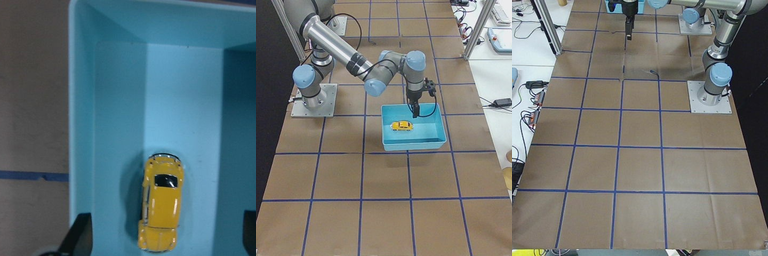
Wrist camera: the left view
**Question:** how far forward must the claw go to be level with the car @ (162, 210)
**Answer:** About 4 in along the axis.

